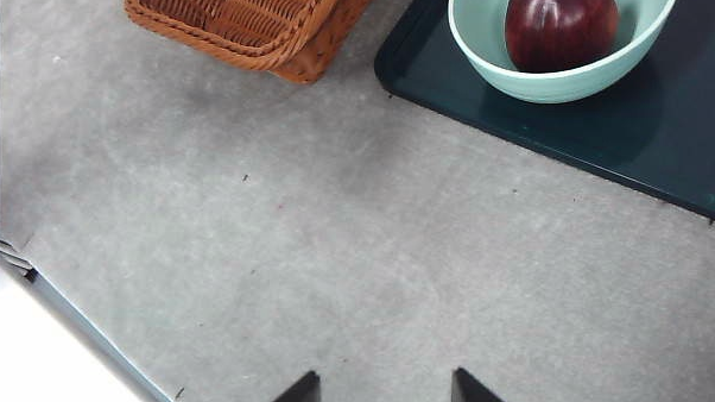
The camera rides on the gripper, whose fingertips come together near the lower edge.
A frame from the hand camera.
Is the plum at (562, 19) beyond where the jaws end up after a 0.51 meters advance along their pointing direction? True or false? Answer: false
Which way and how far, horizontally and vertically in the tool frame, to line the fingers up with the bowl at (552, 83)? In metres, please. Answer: In the gripper frame, pointing the fingers straight at the bowl at (552, 83) calls for a shift of 0.087 meters right and 0.056 meters up.
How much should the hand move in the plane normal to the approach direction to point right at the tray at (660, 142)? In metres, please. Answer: The gripper should go 0.154 meters right and 0.024 meters up.
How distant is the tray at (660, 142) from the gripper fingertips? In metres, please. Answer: Distance is 0.252 meters.
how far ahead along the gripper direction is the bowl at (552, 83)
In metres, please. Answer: It's 0.188 meters.
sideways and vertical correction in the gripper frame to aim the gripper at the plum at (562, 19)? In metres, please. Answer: To line the gripper up with the plum at (562, 19) in its own frame, it should move 0.095 meters right and 0.087 meters up.
